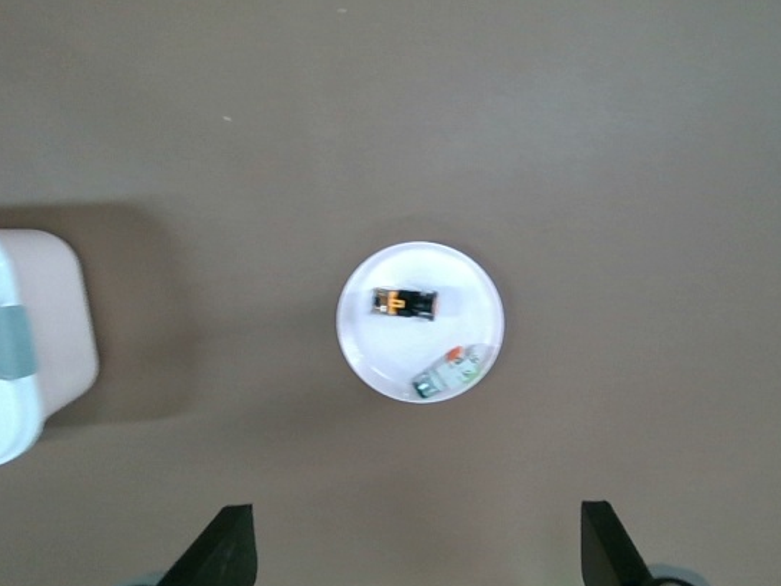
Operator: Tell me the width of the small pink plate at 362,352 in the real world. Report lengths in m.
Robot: My estimate is 0.190 metres.
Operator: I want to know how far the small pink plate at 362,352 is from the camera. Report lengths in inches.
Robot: Approximately 25.2 inches.
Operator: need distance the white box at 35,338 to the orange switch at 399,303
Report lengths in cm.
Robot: Close to 35.0 centimetres.
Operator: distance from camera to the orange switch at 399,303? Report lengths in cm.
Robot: The depth is 60.1 centimetres.
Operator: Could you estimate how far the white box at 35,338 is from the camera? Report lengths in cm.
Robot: It's 52.3 centimetres away.
